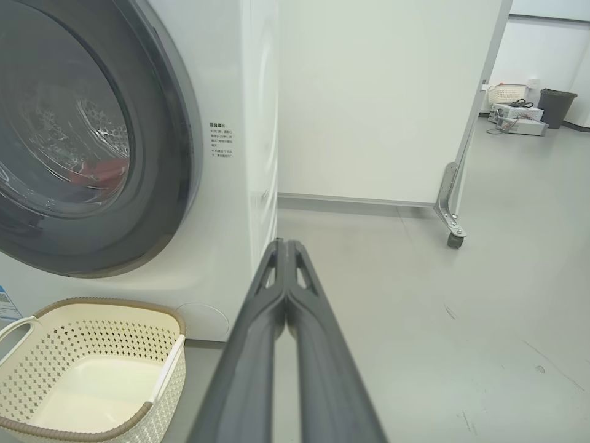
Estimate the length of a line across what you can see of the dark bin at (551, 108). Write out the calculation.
Actual span ≈ 31.1 cm
Edge pixels: (537, 105), (567, 112)
Span in pixels = √((567 − 537)² + (112 − 105)²) = 31 px
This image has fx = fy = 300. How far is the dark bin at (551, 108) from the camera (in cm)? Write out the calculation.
Depth = focal length × actual span ÷ span in pixels = 300 × 31.1 ÷ 31 = 301.0 cm
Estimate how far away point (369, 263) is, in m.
0.929
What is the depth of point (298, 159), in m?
1.085
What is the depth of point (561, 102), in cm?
306.3
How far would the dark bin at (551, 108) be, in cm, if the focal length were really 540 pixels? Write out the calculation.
Depth = focal length × actual span ÷ span in pixels = 540 × 31.1 ÷ 31 = 541.7 cm
